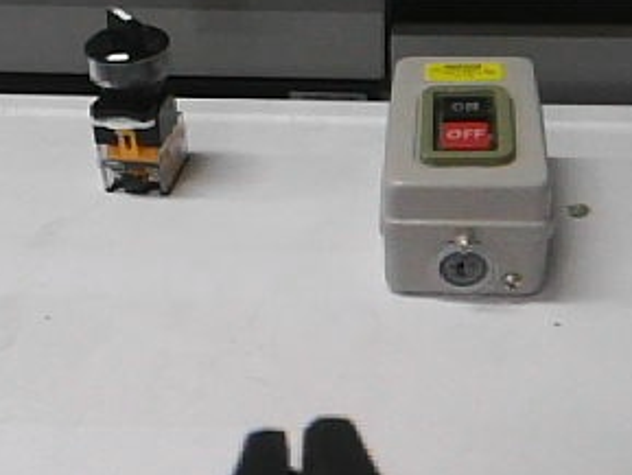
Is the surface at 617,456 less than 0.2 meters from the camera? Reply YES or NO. NO
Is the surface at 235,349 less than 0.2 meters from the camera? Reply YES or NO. NO
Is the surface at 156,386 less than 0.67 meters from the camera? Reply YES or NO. YES
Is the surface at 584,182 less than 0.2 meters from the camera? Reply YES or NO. NO
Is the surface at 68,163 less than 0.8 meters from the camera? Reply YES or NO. YES
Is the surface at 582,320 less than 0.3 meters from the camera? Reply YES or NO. NO
